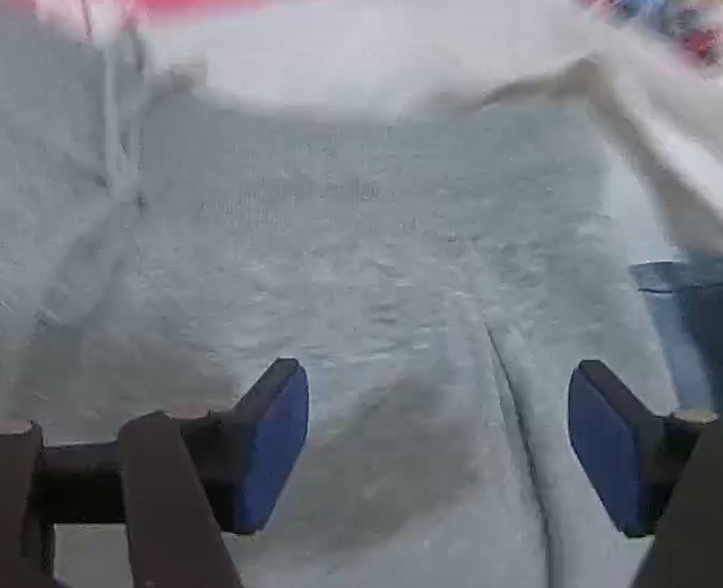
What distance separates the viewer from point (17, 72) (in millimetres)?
290

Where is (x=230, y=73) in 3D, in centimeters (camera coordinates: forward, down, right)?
(31.0, -8.6, -5.3)

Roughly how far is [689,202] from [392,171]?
105mm

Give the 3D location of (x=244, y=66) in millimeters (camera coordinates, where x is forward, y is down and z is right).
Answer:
(312, -90, -48)

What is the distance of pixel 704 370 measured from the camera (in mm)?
257

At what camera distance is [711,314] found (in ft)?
0.852

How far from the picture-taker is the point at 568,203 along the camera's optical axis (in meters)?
0.268

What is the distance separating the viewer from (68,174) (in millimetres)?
287

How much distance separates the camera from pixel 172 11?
322mm

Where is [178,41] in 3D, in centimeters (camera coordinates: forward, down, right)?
(31.3, -10.1, -7.6)

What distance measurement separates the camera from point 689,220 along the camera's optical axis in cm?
26.8

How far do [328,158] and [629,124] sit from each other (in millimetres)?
108

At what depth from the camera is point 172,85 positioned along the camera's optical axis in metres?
0.306

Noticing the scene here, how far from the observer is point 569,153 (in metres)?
0.273
